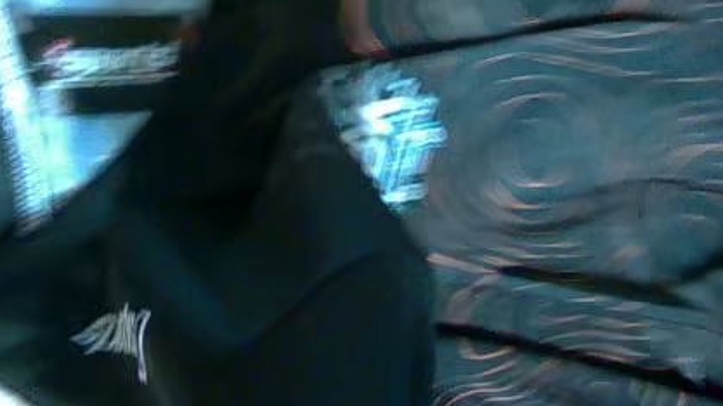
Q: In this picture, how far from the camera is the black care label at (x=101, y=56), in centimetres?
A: 17.1 cm
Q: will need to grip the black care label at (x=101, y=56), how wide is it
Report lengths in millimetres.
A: 29 mm
